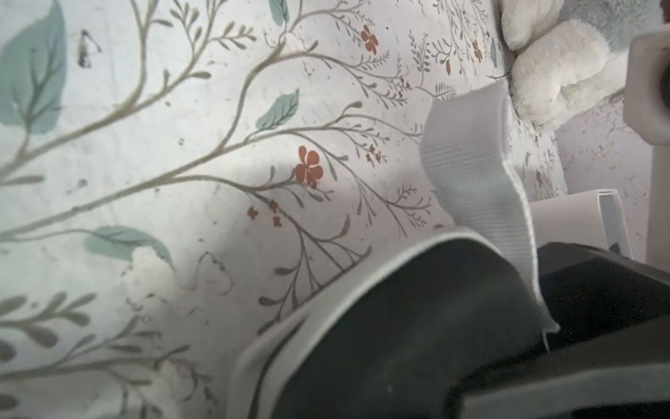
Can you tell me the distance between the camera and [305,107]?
0.155 metres

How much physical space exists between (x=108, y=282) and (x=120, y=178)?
0.076ft

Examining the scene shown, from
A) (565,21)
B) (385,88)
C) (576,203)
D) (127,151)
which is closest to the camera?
(127,151)

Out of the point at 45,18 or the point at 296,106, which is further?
the point at 296,106

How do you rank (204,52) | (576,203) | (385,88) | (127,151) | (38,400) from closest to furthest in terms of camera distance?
1. (38,400)
2. (127,151)
3. (204,52)
4. (385,88)
5. (576,203)

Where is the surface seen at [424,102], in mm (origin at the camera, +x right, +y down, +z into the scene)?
(49, -56, 235)

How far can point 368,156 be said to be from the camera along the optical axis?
180 mm

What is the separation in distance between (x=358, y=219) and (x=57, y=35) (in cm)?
11.1

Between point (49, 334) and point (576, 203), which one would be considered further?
point (576, 203)

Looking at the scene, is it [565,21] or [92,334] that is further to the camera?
[565,21]

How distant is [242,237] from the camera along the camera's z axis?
0.122 metres

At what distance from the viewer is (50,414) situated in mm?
78

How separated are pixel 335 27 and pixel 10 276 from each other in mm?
147

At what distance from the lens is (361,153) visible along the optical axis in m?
0.177

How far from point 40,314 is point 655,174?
17.9 centimetres

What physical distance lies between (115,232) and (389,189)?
4.75 inches

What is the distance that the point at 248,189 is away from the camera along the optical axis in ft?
0.417

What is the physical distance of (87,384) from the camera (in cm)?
8.4

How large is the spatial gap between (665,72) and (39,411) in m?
0.176

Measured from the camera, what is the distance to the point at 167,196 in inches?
4.18

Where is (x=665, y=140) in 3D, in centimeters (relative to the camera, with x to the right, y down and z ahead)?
(9.8, -1.9, 12.7)

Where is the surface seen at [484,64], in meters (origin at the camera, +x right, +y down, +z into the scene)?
(0.113, -0.104, 0.323)

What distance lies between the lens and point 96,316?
0.288ft
